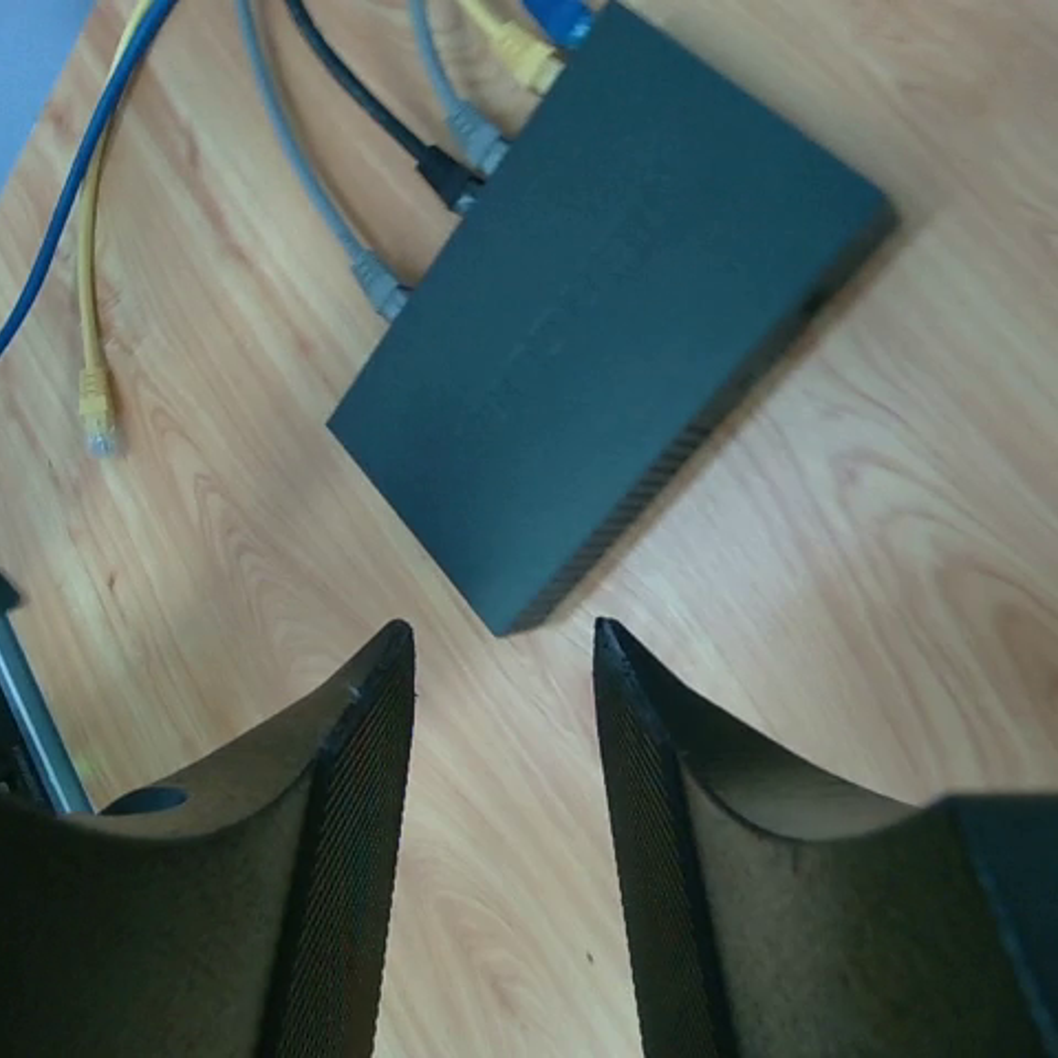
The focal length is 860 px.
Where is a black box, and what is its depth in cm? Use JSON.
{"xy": [655, 241], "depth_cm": 22.7}
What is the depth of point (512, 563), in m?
0.26
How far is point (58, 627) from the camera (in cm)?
43.0
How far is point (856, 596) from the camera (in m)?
0.23
